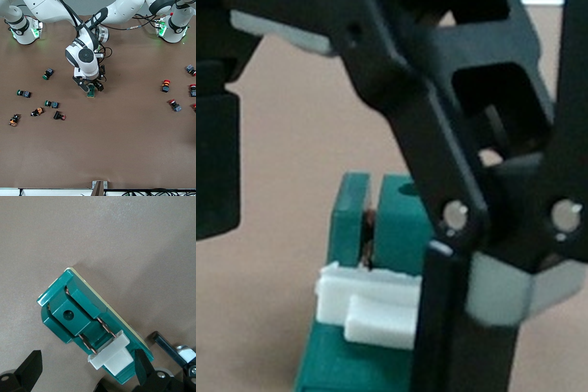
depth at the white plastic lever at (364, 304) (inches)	5.9
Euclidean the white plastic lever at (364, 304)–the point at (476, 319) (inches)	1.3
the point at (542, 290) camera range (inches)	4.6
